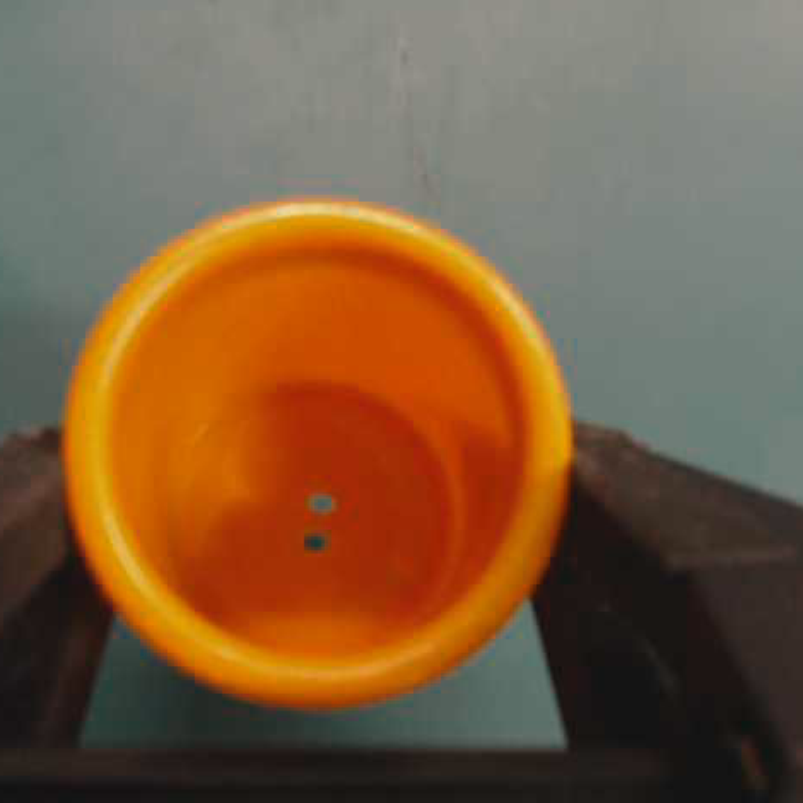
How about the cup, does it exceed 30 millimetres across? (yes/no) yes
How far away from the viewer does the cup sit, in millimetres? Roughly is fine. Close to 163 millimetres.
